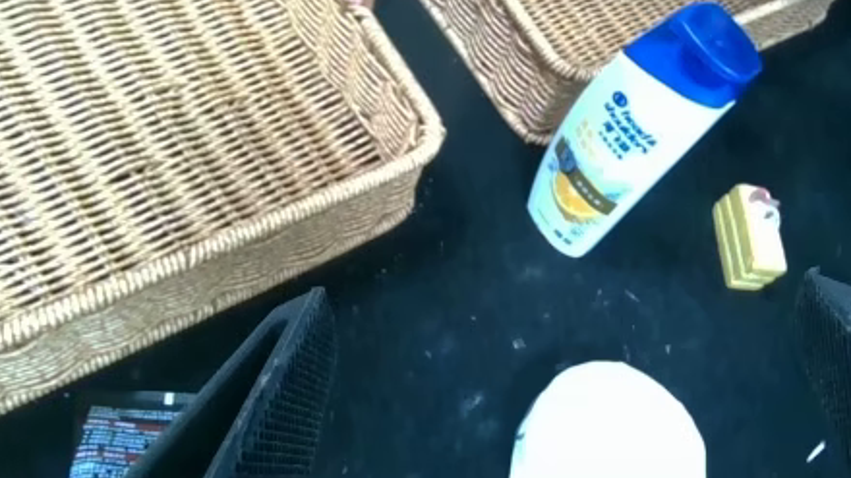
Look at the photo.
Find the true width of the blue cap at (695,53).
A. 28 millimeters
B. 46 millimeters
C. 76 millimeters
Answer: B
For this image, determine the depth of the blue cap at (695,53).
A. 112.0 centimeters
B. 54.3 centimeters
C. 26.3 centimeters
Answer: C
